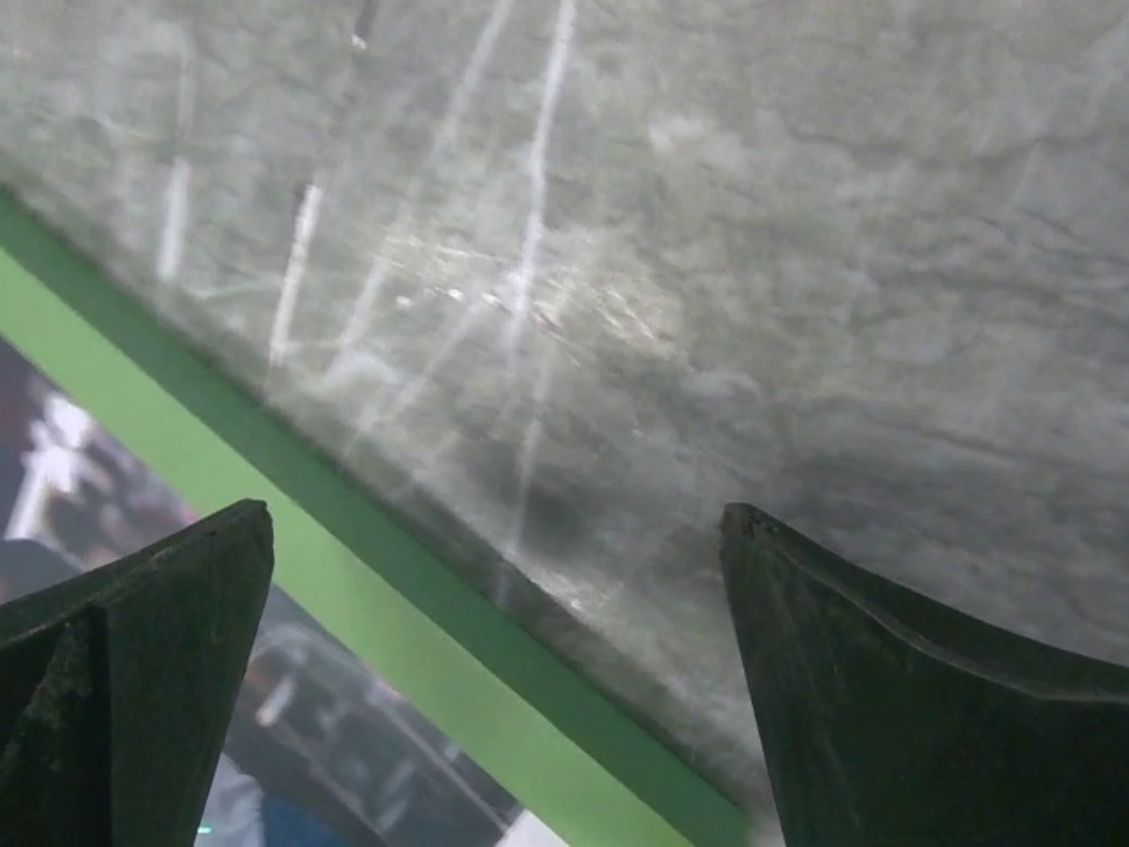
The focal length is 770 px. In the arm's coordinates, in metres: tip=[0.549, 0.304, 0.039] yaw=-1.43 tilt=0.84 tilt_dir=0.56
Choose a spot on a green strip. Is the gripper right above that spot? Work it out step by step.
Green strip: at (538, 727)
Spot straight below the gripper: (538, 494)
Error right in the image ≈ 0.007 m
Error up in the image ≈ -0.045 m
Image right, in the arm's axes = (cos(yaw), sin(yaw)) = (cos(-1.43), sin(-1.43)) = (0.140, -0.990)
Image up, in the arm's axes = (-sin(yaw), cos(yaw)) = (0.990, 0.140)
Move = error right * image right + error up * image up = 0.007 * (0.140, -0.990) + (-0.045) * (0.990, 0.140) = (-0.044, -0.013) m
New position = tip + move = (0.549, 0.304) + (-0.044, -0.013) = (0.505, 0.291) m
Distance to move = sqrt((-0.044)^2 + (-0.013)^2) = 0.046 m
Lined up (within 0.02 m)? 0.046 >= 0.02, so no
